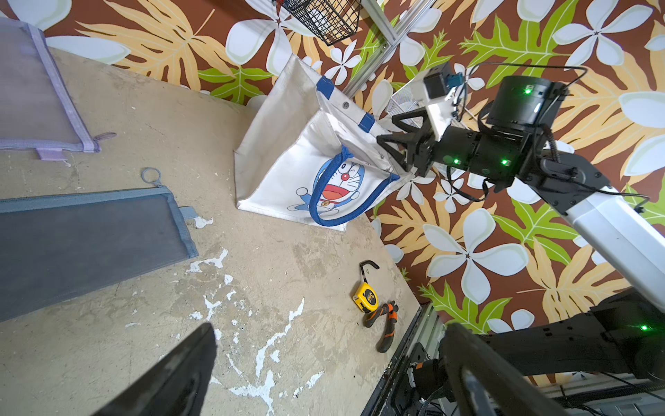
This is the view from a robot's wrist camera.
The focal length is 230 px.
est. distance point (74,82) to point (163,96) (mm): 125
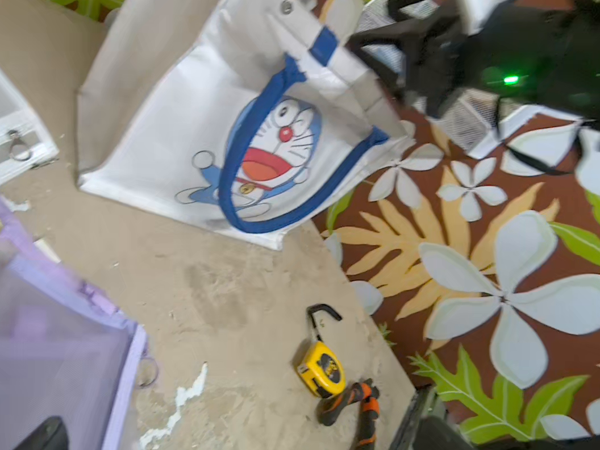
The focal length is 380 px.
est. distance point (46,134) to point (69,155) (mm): 60
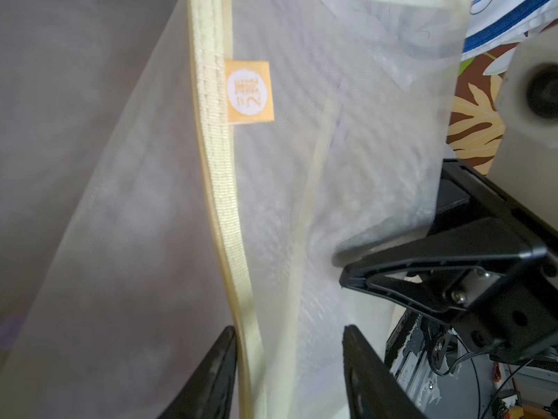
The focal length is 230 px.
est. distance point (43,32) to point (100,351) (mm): 128
